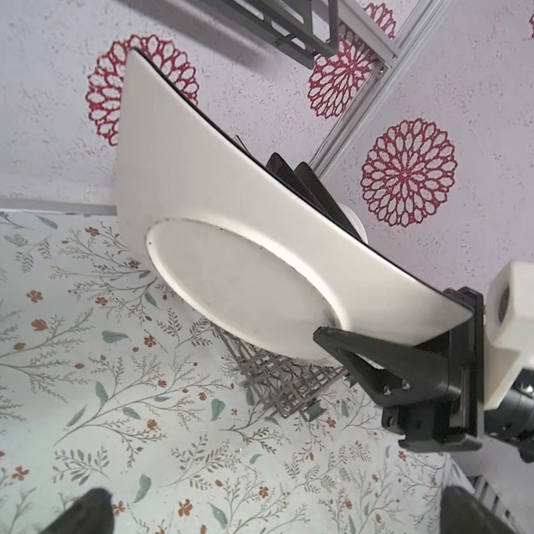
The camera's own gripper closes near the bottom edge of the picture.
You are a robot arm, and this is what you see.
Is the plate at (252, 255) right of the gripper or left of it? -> Left
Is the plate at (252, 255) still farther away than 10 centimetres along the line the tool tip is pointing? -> Yep
